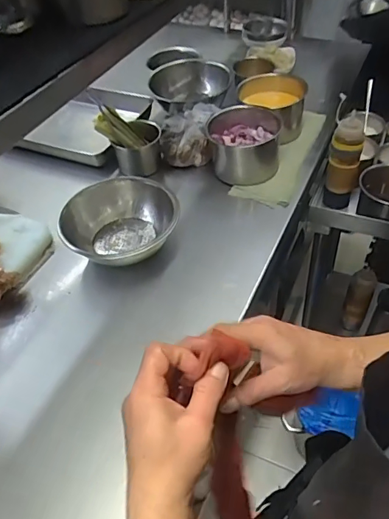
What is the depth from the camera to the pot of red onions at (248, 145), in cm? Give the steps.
Edge pixels: (243, 104), (243, 186)
Physical size across the view ≈ 19.3 cm
Size in pixels = 186 − 104 = 82 px
Focal length ≈ 450 px
Distance from the camera = focal length × physical size ÷ size in pixels = 450 × 19.3 ÷ 82 = 105.9 cm
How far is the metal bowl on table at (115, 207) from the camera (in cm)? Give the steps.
Edge pixels: (57, 221), (177, 221)
Physical size across the view ≈ 23.7 cm
Size in pixels = 177 − 57 = 120 px
Distance from the camera = focal length × physical size ÷ size in pixels = 450 × 23.7 ÷ 120 = 88.9 cm
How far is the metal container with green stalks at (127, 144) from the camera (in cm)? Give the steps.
Edge pixels: (98, 104), (153, 174)
Physical size across the view ≈ 20.9 cm
Size in pixels = √((153 − 98)² + (174 − 104)²) = 89 px
Distance from the camera = focal length × physical size ÷ size in pixels = 450 × 20.9 ÷ 89 = 105.7 cm
